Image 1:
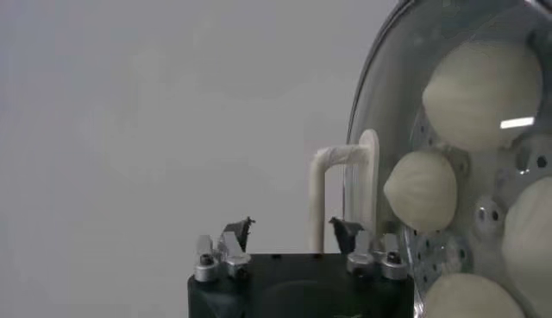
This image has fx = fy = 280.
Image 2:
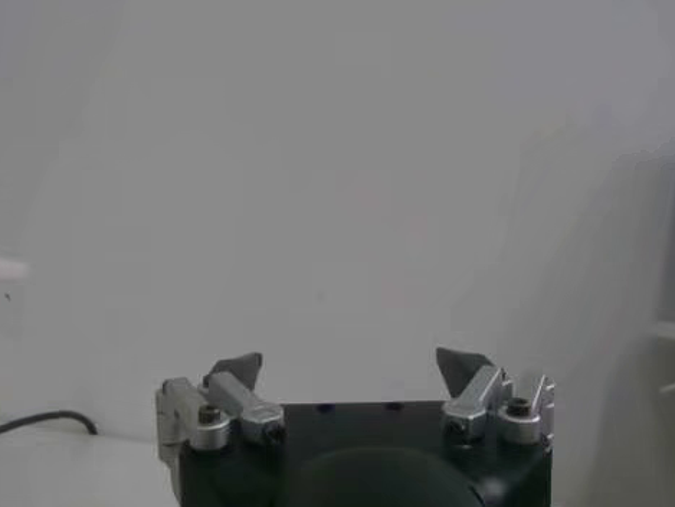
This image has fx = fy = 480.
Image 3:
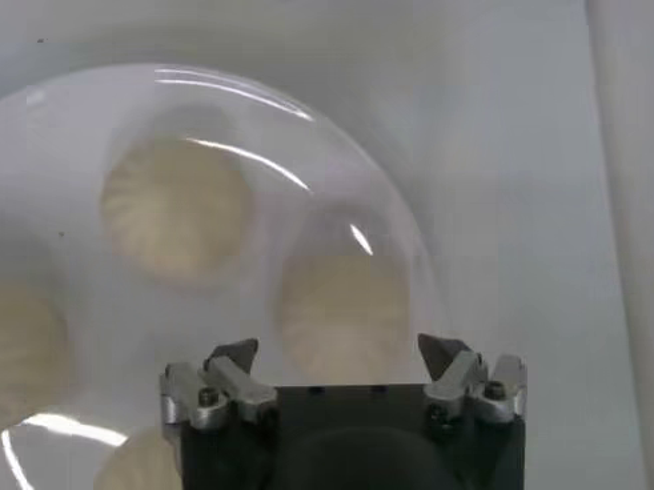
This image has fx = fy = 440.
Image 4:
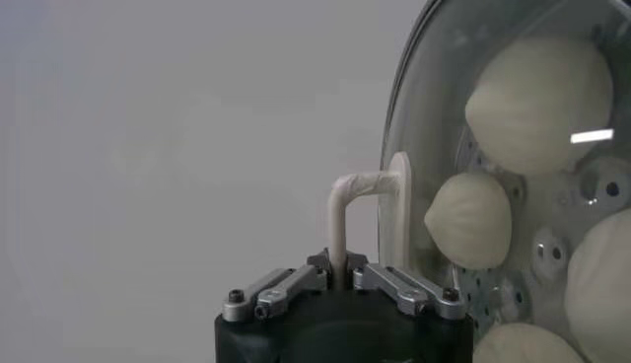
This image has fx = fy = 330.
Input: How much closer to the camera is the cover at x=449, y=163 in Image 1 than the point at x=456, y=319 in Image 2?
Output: 293 millimetres.
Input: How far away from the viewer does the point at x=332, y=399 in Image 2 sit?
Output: ~524 millimetres.
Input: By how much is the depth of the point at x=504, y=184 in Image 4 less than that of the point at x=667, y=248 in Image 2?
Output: 343 millimetres.
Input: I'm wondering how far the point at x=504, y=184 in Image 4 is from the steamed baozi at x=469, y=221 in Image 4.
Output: ~38 millimetres.
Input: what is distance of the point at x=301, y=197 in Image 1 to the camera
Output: ~521 millimetres.
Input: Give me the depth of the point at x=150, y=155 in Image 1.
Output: ~506 millimetres.
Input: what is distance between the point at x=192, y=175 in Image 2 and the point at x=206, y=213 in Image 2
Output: ~45 millimetres.
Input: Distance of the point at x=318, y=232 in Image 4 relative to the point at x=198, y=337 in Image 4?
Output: ~238 millimetres.
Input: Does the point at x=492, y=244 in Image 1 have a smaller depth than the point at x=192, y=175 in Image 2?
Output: Yes.
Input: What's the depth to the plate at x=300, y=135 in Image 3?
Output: ~274 millimetres.
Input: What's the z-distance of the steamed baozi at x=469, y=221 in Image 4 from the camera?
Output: ~226 millimetres.
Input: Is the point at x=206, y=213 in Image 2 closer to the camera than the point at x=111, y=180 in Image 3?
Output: No.
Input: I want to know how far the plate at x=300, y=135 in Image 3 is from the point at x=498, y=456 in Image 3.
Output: ~208 millimetres.
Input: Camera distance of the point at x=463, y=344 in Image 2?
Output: ~543 millimetres.
